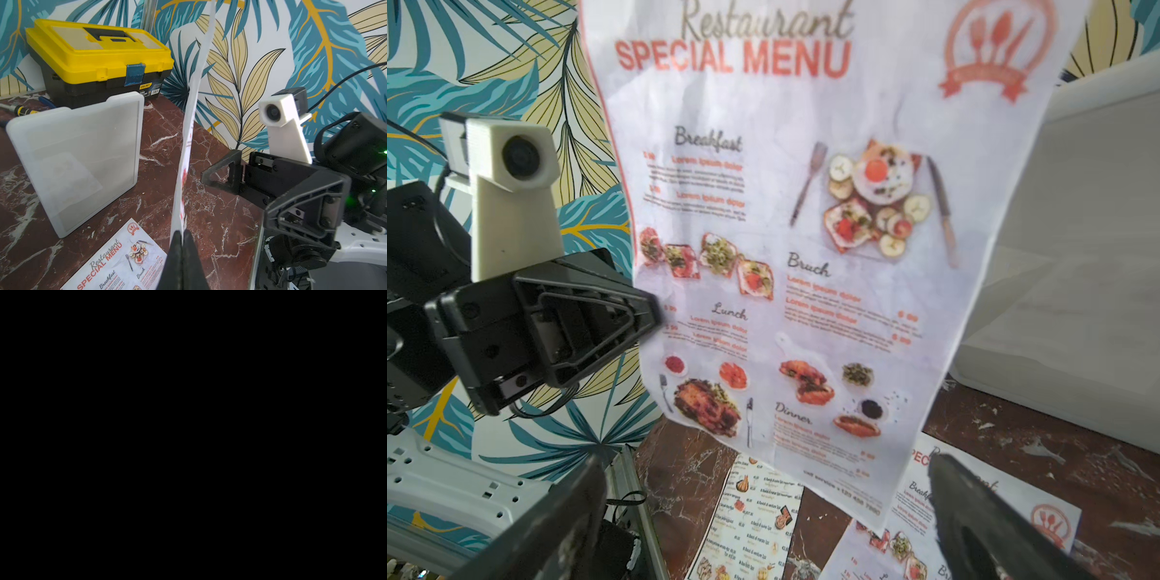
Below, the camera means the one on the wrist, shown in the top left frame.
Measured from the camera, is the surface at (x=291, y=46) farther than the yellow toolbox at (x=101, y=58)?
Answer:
Yes
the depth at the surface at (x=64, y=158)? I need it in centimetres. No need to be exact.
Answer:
20
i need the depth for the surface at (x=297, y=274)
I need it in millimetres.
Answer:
428
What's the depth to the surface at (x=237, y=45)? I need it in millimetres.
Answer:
552
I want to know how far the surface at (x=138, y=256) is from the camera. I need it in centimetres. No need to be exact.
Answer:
30
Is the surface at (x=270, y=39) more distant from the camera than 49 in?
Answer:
No
